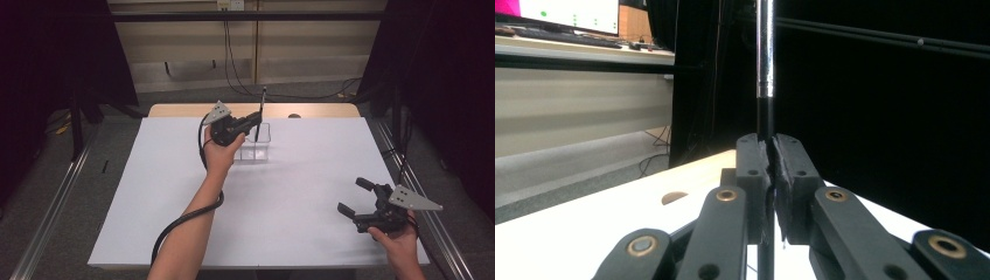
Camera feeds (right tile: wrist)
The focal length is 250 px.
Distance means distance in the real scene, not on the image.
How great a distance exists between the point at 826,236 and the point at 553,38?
1.508m

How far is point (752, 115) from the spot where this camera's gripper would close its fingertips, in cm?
126.5

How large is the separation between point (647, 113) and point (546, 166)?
64.7cm

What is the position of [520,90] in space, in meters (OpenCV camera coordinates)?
(-0.959, -0.214, 1.082)

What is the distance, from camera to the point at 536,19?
1247mm

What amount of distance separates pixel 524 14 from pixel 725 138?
1.152 m

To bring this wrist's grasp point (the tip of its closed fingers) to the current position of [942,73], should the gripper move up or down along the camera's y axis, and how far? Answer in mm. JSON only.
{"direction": "up", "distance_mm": 239}

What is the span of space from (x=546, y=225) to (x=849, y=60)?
1087mm

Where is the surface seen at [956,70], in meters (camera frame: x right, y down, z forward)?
(0.716, -0.233, 0.840)

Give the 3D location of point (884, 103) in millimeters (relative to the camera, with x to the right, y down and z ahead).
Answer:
(552, -144, 984)

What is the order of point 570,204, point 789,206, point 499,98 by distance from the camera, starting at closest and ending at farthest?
point 789,206, point 570,204, point 499,98

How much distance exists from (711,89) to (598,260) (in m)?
1.205

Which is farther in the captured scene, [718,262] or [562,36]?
[562,36]

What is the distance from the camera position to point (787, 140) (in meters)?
0.095

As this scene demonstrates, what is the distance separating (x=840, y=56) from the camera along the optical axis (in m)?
1.057

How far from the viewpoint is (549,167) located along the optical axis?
146.2 cm

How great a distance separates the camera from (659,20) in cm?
194.3

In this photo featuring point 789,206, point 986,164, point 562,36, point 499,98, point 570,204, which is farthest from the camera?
point 562,36

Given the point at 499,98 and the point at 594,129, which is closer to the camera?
the point at 499,98

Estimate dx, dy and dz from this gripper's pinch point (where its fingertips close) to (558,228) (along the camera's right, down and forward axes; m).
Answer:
(-0.226, 0.098, 0.182)

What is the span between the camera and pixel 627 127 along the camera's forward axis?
1571mm

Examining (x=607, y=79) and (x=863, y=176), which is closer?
(x=863, y=176)

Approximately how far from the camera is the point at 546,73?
3.720 ft

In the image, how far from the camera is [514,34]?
3.454 ft

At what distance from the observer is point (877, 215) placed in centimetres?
42.0

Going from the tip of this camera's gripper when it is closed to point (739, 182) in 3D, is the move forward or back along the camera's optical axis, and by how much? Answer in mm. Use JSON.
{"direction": "back", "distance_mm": 37}

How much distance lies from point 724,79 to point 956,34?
998 mm
